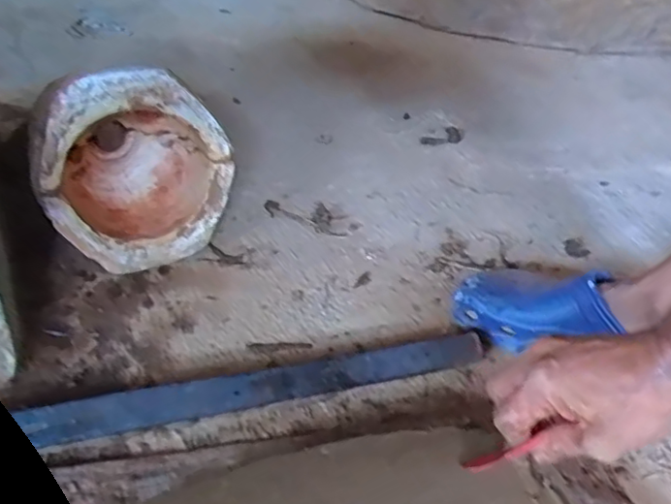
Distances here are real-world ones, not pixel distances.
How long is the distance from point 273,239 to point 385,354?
0.828 ft

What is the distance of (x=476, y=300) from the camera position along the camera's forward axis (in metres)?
0.633

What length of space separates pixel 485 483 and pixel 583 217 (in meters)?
0.521

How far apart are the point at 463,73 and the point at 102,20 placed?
0.874 meters

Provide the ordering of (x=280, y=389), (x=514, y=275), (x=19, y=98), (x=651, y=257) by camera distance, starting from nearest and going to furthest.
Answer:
(x=280, y=389) → (x=514, y=275) → (x=651, y=257) → (x=19, y=98)

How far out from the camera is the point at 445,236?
79.3 cm

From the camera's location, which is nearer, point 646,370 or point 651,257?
point 646,370

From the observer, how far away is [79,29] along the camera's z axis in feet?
4.605

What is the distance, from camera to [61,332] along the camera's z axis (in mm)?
611

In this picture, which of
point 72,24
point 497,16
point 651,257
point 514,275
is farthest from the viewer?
point 497,16

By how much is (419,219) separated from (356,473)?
44.2 cm

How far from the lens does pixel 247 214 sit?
814 millimetres

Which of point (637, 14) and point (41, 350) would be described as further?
point (637, 14)

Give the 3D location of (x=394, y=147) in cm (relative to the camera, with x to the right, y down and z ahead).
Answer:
(9.6, -17.0, 101.0)

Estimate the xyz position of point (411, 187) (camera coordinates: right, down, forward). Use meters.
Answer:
(0.111, -0.094, 0.904)

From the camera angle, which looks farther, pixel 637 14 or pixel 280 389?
pixel 637 14

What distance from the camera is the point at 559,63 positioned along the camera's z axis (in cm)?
145.4

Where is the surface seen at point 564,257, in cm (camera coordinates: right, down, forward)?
(29.1, 0.7, 78.4)

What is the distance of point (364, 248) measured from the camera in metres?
0.764

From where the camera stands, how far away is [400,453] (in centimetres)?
46.4

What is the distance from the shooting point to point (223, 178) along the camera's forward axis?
678mm

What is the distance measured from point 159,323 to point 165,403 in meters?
0.129

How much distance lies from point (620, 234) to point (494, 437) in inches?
18.49
